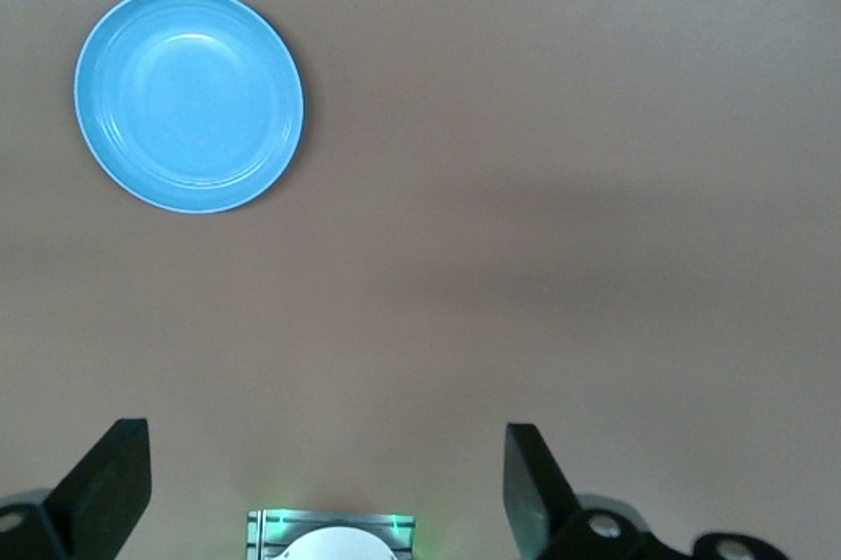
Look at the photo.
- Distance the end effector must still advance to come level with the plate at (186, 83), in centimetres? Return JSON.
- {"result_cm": 39.3}
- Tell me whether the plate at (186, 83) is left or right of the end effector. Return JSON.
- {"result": "left"}
